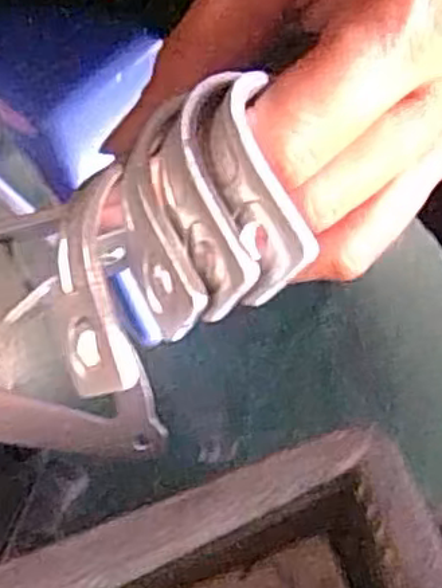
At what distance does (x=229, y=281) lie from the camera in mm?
138

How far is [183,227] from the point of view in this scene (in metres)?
0.14

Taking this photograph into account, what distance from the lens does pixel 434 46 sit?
16.4cm

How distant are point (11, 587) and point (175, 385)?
1.347 ft

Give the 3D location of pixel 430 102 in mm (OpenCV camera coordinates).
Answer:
(43, -39, 170)

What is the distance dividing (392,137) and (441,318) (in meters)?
0.49

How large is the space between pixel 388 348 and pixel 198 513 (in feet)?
1.38

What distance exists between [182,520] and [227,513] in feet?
0.05

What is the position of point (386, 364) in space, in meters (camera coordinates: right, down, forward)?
(0.130, 0.056, 0.646)

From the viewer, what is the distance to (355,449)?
0.25 meters

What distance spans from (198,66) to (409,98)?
0.05 metres

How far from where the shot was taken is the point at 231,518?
10.02 inches

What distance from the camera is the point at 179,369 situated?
0.66m

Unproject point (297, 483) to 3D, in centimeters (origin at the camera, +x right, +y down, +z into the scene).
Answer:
(2.3, 5.9, 25.1)

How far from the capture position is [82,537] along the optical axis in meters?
0.25

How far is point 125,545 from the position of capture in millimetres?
252

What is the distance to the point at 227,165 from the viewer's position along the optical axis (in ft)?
0.46
